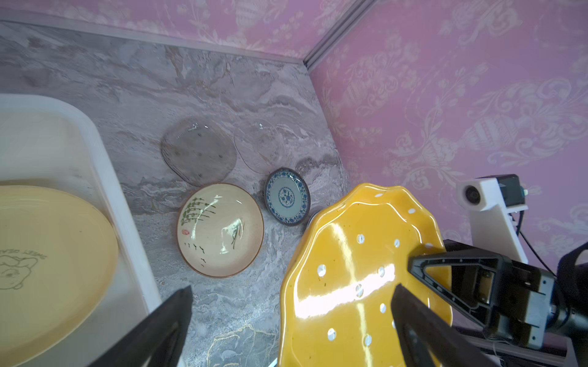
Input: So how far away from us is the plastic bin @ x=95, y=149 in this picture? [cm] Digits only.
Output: 22
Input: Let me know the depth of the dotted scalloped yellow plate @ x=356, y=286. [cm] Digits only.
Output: 18
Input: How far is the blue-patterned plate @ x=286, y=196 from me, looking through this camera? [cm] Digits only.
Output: 57
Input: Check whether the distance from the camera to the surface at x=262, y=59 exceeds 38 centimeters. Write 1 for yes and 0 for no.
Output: 1
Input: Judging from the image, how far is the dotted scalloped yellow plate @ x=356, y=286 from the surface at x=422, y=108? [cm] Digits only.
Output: 61
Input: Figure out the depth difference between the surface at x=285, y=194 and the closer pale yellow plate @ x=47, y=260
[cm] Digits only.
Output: 28
